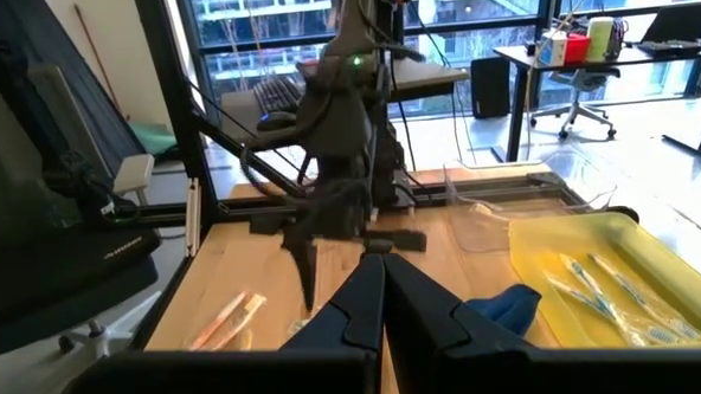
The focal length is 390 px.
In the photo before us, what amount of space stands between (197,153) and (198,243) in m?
0.173

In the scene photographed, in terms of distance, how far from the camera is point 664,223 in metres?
2.121

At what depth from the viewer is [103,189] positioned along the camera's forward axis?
0.807m

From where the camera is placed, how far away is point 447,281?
1.952 feet

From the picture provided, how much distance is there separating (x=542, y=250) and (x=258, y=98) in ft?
3.608

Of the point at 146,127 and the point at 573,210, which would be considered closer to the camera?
the point at 573,210

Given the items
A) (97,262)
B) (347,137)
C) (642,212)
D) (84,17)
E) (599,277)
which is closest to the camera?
(347,137)

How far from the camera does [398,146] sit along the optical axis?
74.3cm

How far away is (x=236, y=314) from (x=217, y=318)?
1.06 inches

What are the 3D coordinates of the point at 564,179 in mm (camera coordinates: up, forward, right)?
(38, 818, 457)

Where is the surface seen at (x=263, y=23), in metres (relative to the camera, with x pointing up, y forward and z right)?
(1.560, 3.440, -0.782)

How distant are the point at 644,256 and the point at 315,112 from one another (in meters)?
0.542

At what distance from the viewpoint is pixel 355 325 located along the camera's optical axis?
0.064 meters

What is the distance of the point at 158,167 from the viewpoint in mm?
3517

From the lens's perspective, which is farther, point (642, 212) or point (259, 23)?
point (259, 23)

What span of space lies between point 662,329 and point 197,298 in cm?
64.2

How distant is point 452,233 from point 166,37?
23.95 inches

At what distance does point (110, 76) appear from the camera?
337.0cm

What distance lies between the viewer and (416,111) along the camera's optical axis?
3826 millimetres

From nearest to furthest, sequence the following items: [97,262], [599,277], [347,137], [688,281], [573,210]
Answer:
[347,137] < [688,281] < [599,277] < [573,210] < [97,262]

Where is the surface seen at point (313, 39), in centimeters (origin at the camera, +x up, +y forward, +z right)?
(143.1, 349.2, -34.0)

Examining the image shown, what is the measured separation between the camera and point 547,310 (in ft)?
1.641

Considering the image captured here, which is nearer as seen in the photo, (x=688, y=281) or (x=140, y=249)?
(x=688, y=281)
